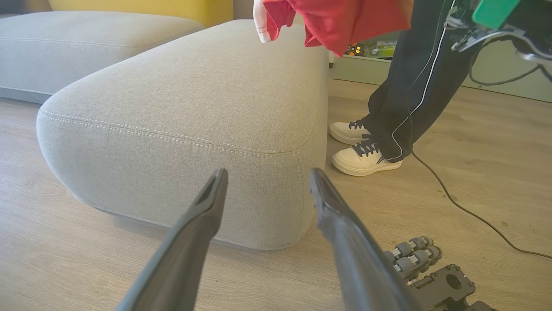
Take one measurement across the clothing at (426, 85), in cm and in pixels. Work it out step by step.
True span ≈ 19.3 cm
Opposite edges: (390, 69), (451, 97)
Span in pixels = √((451 − 390)² + (97 − 69)²) = 67 px
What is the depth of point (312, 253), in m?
0.551
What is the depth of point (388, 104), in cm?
67.8
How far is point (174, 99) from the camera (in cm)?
37.0
